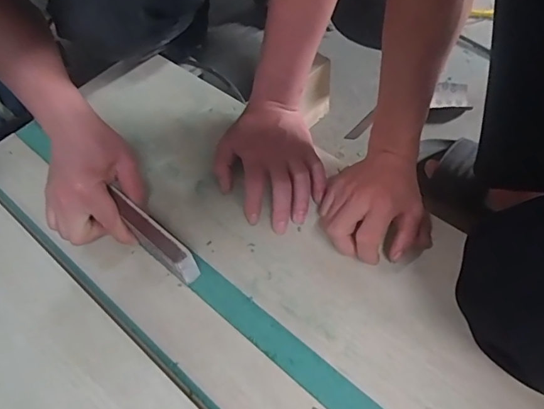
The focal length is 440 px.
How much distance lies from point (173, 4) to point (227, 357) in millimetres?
385

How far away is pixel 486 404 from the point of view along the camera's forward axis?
366mm

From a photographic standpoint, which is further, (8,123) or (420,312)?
(8,123)

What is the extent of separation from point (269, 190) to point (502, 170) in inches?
9.97

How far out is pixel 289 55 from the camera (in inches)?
19.10

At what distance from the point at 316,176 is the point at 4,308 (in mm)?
330

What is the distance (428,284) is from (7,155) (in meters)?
0.520

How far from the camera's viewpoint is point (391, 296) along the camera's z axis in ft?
1.385

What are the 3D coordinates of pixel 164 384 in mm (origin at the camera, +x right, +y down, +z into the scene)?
(-88, 148, 362)

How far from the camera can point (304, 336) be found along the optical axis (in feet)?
1.344

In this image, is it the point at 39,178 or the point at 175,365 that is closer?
the point at 175,365

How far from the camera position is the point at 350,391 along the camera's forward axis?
0.381 meters

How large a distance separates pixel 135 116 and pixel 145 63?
0.103 meters

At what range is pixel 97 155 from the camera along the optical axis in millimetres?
434

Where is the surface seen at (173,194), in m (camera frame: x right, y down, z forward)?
(-0.113, -0.011, 0.506)

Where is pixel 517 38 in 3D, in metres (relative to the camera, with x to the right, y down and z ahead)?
(0.231, -0.156, 0.416)

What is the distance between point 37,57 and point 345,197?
353mm

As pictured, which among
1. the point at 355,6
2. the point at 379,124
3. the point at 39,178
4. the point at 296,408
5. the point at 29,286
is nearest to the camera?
the point at 296,408

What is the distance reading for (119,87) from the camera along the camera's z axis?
24.45 inches

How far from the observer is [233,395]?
383 mm

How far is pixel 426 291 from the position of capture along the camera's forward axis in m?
0.423

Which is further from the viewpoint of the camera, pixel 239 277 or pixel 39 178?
pixel 39 178

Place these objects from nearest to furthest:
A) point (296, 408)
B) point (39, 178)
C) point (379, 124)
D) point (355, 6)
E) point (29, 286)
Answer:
point (296, 408)
point (29, 286)
point (379, 124)
point (39, 178)
point (355, 6)
